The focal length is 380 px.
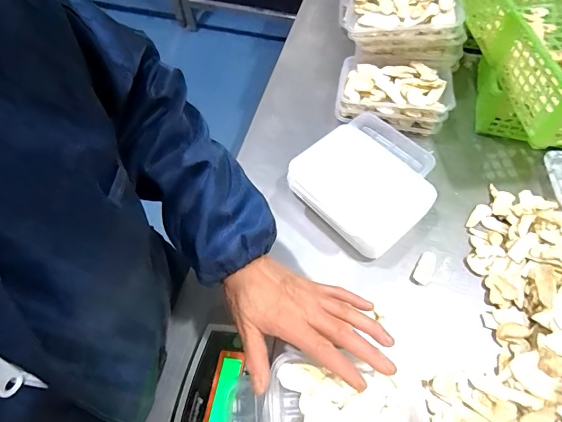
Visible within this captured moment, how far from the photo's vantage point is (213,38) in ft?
6.430

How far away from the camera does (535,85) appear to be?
0.510m

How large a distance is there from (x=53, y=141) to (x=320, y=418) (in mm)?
307

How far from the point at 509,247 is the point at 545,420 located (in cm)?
21.3

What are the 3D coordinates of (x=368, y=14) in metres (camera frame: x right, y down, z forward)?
(0.150, -0.338, 0.657)

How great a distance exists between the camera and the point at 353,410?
1.122 ft

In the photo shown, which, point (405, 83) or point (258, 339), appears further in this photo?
point (405, 83)

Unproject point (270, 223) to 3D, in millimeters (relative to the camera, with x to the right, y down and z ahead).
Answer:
(-11, 13, 385)

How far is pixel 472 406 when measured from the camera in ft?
1.459

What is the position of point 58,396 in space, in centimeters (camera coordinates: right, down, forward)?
(-11.3, 9.4, 19.5)

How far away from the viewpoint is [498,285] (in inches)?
20.21

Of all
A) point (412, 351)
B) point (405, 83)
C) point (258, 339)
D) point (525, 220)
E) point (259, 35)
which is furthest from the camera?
point (259, 35)

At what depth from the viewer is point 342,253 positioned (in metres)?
0.557

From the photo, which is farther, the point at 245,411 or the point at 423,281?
the point at 423,281

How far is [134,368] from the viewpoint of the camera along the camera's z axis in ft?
0.852

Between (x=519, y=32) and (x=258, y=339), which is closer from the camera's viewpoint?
(x=258, y=339)

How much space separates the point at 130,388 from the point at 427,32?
2.074 ft

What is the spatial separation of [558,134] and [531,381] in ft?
1.044

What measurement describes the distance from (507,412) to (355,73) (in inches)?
21.28

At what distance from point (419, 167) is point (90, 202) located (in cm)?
47.0

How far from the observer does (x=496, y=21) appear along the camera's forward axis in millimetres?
611

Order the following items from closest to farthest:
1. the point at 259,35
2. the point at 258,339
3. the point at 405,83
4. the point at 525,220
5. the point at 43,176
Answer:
the point at 43,176, the point at 258,339, the point at 525,220, the point at 405,83, the point at 259,35

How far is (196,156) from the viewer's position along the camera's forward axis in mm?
353
